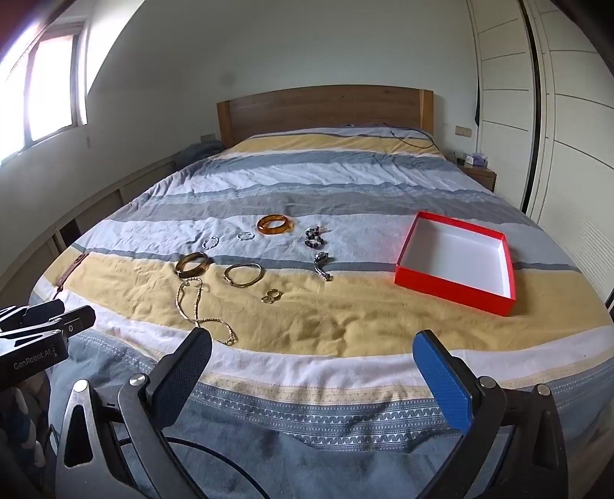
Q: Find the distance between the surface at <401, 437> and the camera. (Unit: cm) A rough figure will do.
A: 17cm.
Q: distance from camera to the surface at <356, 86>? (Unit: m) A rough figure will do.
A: 1.48m.
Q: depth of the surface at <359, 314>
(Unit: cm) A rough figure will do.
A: 31cm.
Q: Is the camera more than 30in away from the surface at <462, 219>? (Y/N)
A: N.
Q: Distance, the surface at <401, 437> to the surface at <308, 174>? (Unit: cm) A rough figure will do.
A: 89cm.
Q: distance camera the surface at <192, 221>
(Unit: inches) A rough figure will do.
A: 24in.
